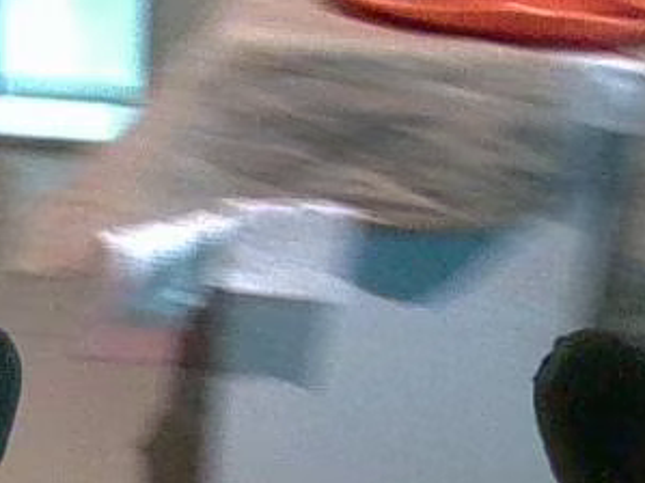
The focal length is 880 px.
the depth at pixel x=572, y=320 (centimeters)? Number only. 56.0
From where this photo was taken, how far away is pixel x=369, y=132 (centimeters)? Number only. 47.9
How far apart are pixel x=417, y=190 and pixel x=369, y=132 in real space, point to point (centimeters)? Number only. 4.2
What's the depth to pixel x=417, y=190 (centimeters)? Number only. 49.2
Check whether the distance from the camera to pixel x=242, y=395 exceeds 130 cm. no
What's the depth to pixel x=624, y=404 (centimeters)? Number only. 9.1
